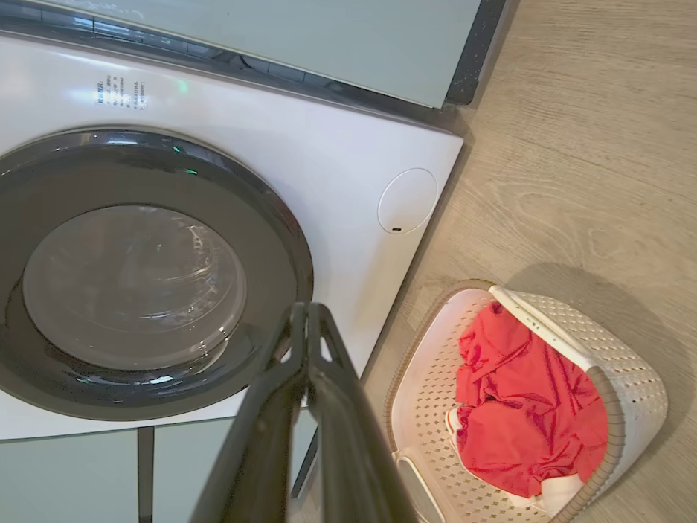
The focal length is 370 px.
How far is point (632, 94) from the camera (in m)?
0.393
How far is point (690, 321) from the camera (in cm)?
33.6
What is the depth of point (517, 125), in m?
0.528
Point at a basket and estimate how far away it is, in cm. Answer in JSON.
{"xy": [451, 495], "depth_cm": 46.6}
